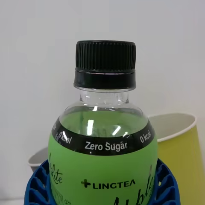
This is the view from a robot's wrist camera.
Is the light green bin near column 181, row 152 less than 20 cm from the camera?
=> no
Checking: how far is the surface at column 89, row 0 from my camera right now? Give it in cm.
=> approximately 44.4 cm
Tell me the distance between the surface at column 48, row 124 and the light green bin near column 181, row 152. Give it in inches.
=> approximately 16.8 in
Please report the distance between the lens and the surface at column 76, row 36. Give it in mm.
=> approximately 474 mm
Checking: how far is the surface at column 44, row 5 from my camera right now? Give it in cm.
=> approximately 47.6 cm
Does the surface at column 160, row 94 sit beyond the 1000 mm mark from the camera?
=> no
